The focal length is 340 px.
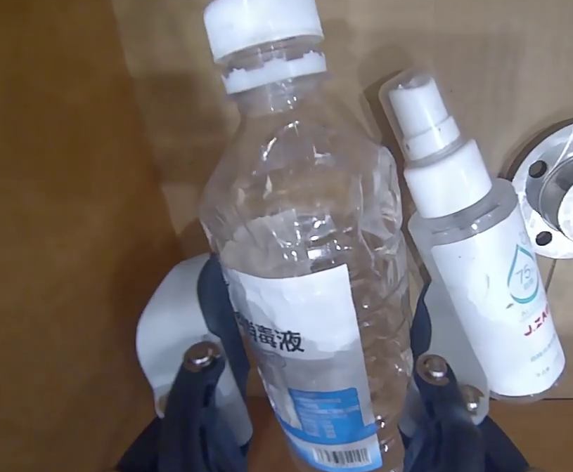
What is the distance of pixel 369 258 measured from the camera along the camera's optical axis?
87mm

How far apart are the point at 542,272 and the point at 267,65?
0.140m

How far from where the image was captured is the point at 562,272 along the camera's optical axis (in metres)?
0.134

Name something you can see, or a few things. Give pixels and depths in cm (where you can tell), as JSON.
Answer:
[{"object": "white spray bottle", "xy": [499, 277], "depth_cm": 10.9}, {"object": "clear water bottle", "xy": [309, 229]}]

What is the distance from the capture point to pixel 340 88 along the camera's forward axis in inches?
5.26

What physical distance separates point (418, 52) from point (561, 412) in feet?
0.613

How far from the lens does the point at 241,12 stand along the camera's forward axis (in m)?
0.083

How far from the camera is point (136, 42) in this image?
5.86 inches

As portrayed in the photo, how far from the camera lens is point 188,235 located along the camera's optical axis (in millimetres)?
176

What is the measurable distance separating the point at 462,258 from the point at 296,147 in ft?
0.230

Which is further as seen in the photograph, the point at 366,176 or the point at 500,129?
the point at 500,129

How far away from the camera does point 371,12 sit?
124mm

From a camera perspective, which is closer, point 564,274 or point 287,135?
point 287,135

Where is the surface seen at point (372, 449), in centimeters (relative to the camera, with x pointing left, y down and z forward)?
(-3.0, 7.6, 10.7)

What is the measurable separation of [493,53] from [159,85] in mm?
129

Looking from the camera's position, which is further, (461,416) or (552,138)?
(552,138)

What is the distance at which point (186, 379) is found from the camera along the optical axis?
81mm

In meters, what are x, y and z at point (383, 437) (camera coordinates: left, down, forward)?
(-0.034, 0.071, 0.107)
